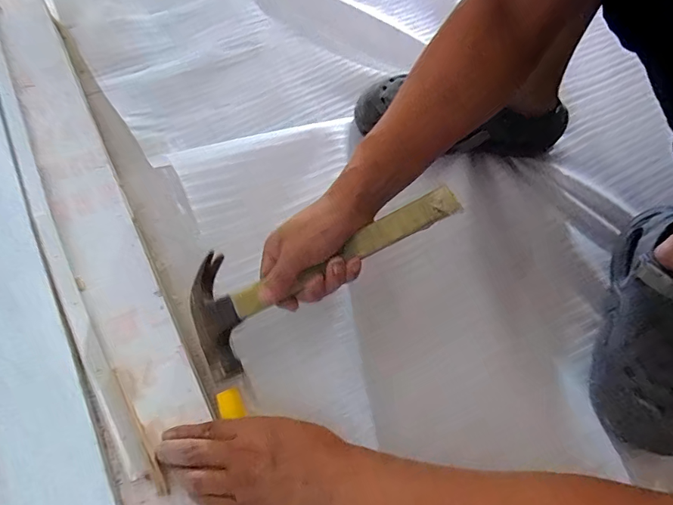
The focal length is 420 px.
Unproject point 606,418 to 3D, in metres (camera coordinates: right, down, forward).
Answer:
(0.282, 0.174, 0.444)

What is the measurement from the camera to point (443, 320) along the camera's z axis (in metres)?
0.512

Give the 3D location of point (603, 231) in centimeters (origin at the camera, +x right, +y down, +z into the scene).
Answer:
(35.8, -2.8, 56.7)

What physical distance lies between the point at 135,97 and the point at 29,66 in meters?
0.145

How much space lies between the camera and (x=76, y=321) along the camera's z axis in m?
0.429

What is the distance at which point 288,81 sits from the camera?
0.673m

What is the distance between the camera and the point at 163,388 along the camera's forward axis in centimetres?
42.2

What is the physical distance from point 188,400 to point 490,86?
1.388ft

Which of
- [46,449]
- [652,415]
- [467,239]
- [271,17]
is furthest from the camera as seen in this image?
[271,17]

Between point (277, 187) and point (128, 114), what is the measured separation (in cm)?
25.3

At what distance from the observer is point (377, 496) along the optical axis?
1.029ft

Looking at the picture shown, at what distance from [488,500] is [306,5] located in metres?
0.776

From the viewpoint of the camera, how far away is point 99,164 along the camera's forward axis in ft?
1.764

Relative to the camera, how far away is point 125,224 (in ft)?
1.664

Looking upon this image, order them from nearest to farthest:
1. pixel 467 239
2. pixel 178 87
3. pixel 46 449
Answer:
pixel 46 449 < pixel 467 239 < pixel 178 87

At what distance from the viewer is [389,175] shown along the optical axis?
1.358 ft

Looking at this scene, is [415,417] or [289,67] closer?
[415,417]

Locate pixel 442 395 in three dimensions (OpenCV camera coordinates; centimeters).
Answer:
(11.8, 15.9, 46.9)

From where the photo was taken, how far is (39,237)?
46.3 cm

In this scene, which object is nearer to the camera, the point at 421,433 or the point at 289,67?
the point at 421,433

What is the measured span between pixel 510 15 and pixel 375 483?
0.404 meters

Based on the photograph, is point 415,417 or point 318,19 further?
point 318,19

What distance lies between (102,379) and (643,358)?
55.4 cm
